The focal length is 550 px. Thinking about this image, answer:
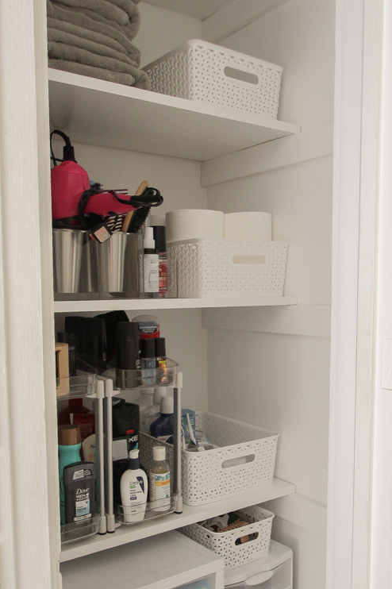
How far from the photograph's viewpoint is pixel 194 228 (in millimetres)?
1147

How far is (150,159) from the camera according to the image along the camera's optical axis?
1.39 m

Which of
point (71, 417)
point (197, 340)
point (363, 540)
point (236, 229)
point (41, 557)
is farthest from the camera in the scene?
point (197, 340)

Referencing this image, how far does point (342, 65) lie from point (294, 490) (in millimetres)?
870

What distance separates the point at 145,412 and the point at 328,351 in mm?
413

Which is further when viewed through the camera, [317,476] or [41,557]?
[317,476]

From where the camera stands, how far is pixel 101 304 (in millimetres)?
910

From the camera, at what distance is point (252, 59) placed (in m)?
1.21

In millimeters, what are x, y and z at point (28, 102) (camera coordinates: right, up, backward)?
(-163, 184, -554)

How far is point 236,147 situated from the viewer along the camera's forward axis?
136 centimetres

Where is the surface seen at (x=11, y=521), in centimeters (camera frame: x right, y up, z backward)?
(-19, -23, -52)

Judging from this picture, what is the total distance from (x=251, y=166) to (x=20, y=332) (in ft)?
3.06

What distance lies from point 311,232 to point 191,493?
61 cm

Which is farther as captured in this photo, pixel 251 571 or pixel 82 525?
pixel 251 571

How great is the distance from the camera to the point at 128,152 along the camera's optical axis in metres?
1.35

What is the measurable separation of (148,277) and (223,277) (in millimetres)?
164

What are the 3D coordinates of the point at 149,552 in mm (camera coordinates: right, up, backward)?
(-93, -520, -1042)

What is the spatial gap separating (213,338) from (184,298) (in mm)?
450

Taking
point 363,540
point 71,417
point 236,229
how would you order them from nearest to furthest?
point 363,540, point 71,417, point 236,229

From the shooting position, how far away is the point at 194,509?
3.55ft

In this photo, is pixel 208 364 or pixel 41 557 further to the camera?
pixel 208 364

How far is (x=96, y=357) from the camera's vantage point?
41.9 inches

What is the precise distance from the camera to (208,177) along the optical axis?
58.5 inches
